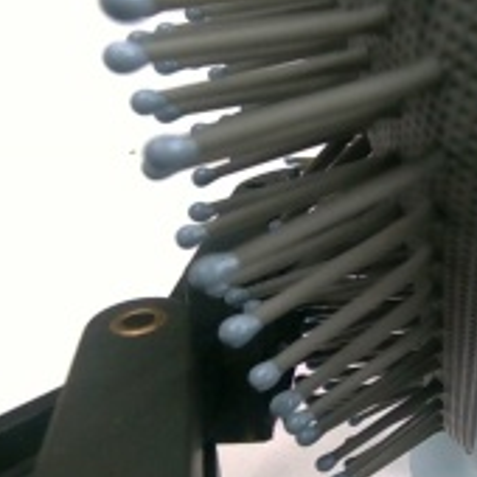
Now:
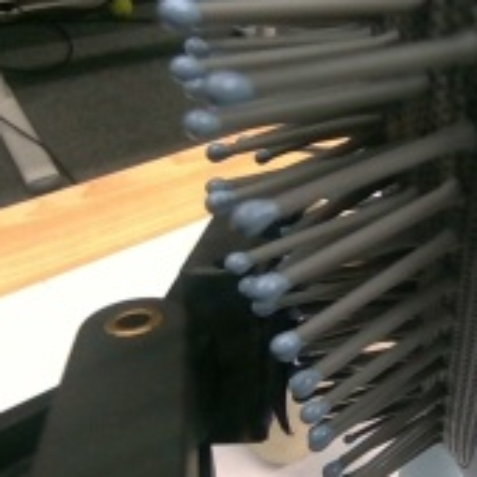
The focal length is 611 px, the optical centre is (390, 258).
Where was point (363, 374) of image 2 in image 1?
moved
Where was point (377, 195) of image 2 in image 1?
moved
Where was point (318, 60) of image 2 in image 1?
moved
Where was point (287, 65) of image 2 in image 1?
moved
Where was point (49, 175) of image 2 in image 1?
out of view
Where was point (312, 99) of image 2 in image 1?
moved
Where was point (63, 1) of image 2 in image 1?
out of view
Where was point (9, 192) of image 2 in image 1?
out of view
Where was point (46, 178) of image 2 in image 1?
out of view
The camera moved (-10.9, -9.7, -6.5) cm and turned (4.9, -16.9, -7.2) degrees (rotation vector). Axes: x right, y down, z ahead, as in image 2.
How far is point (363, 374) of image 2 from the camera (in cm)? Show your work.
In image 1: it moved, so can't triangulate
Depth ≈ 8.4 cm
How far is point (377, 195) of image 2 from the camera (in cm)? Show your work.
In image 1: it moved, so can't triangulate
Depth ≈ 7.4 cm
